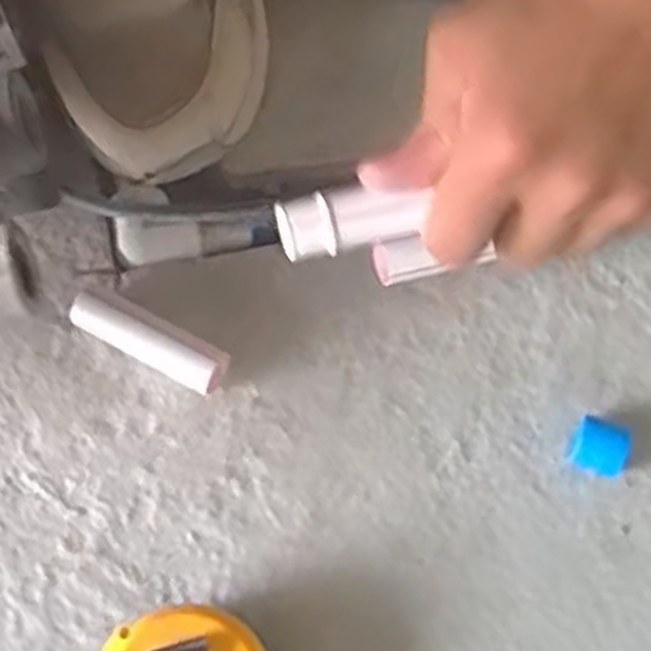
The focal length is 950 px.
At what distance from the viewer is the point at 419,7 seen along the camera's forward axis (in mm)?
513

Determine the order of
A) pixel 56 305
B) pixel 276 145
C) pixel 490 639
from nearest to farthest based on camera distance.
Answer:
pixel 490 639
pixel 56 305
pixel 276 145

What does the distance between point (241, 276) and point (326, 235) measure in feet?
0.38

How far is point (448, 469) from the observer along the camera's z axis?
1.361 ft

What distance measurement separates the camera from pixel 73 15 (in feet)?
1.44

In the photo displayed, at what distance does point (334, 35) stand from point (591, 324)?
20.6 cm

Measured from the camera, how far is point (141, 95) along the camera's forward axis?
437 millimetres

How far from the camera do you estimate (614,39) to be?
0.30 m

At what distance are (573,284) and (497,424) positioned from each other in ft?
0.27

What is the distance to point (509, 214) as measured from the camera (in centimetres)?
32.6

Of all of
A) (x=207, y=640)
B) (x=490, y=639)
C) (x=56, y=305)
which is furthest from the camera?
(x=56, y=305)

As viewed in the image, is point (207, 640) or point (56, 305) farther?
point (56, 305)

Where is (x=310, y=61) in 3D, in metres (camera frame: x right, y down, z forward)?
(-0.008, -0.141, 0.502)

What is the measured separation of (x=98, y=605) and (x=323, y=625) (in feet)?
0.30

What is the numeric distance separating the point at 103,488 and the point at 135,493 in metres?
0.01

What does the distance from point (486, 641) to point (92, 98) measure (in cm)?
29.3

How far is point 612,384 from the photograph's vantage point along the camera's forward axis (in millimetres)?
433

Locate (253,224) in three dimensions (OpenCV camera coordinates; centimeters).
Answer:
(-3.5, -4.9, 45.9)

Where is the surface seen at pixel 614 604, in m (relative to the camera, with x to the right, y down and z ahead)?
(0.118, 0.114, 0.396)

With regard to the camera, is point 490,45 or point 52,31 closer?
point 490,45

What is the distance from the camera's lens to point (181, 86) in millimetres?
440

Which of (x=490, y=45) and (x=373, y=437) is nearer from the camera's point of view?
(x=490, y=45)

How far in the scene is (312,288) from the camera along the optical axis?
0.45 m
